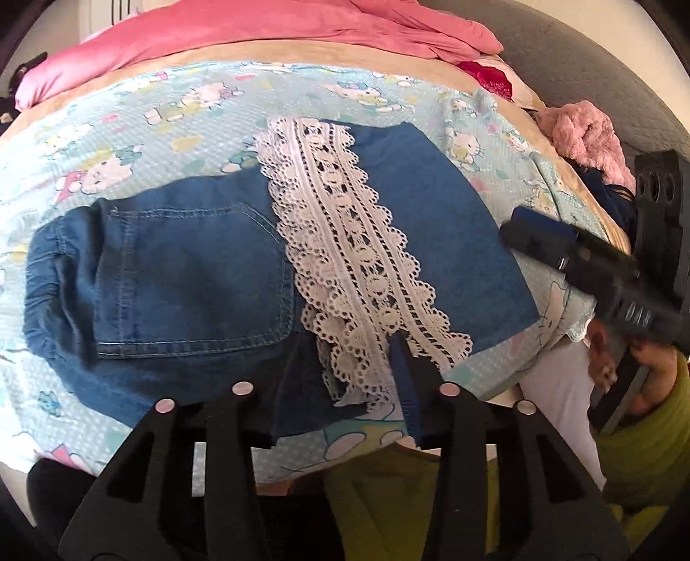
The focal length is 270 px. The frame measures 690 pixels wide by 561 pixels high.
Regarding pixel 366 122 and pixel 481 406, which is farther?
pixel 366 122

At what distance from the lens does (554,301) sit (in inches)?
8.62

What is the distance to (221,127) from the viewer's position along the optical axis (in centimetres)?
22.6

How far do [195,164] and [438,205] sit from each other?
0.700 ft

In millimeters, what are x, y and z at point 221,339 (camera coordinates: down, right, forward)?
(31, -58, 114)

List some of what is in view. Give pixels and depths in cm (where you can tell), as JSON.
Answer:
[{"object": "Hello Kitty blanket", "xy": [173, 112], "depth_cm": 23.1}, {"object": "grey headboard", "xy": [604, 74]}]

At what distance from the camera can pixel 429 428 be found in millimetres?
64

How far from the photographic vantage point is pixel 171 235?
13.4 centimetres

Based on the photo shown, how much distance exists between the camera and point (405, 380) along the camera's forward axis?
90 millimetres

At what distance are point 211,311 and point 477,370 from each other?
179 millimetres

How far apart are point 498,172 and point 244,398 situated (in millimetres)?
384

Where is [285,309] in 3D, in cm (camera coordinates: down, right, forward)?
(1.8, -3.1, 13.6)

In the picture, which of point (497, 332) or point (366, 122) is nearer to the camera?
point (497, 332)

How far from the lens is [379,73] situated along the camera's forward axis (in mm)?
395

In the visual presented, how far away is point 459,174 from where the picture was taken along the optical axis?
0.22 meters

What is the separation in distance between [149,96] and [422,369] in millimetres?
464

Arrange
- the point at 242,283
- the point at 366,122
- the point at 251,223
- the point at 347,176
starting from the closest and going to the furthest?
the point at 242,283, the point at 251,223, the point at 347,176, the point at 366,122

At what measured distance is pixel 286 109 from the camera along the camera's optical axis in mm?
261
